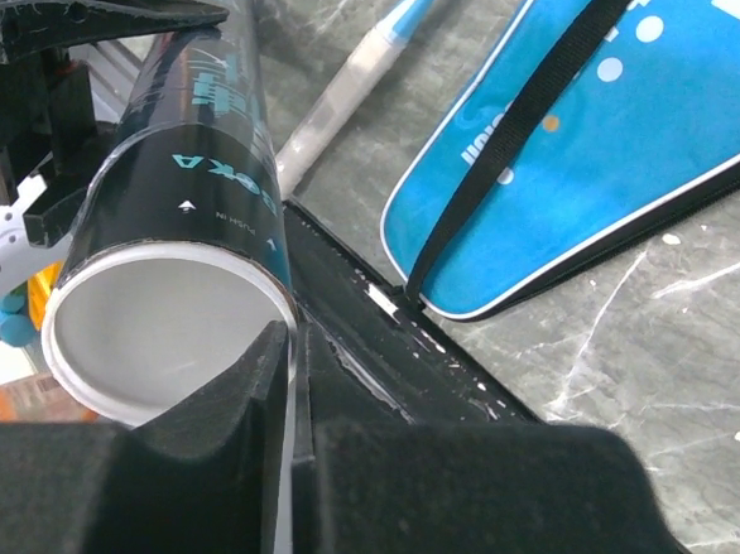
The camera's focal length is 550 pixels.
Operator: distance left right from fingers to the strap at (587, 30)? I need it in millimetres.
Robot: 148 millimetres right
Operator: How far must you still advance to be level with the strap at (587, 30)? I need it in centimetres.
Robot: about 19 centimetres
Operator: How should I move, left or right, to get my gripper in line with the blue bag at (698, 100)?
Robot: right
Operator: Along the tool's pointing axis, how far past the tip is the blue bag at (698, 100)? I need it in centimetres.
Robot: about 15 centimetres
